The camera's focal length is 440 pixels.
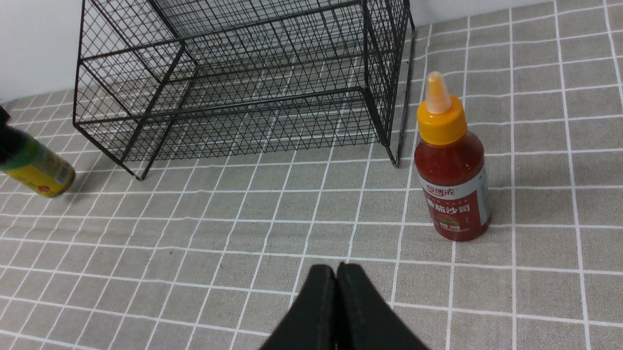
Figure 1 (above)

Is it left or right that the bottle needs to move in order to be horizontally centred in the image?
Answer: left
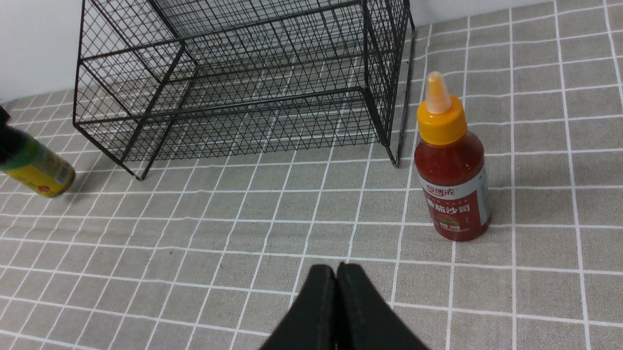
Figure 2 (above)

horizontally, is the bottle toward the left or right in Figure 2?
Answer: right
